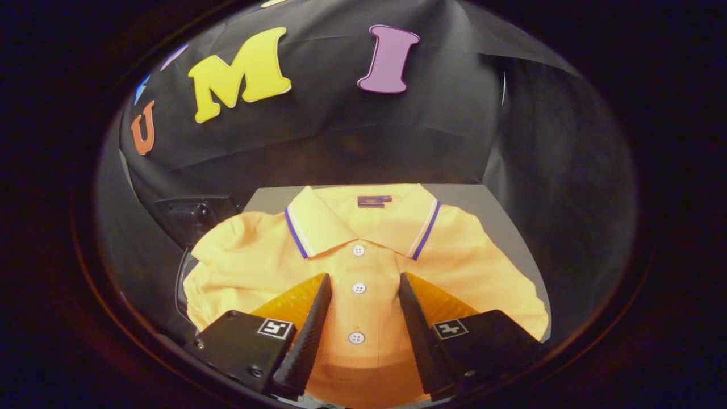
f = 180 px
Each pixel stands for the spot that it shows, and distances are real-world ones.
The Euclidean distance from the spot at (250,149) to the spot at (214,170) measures 8 inches.
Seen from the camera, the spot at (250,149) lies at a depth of 19 inches.
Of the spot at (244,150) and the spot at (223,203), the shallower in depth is the spot at (223,203).
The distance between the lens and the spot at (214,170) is 19 inches.
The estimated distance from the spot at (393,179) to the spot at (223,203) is 21 inches.
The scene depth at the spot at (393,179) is 25 inches.
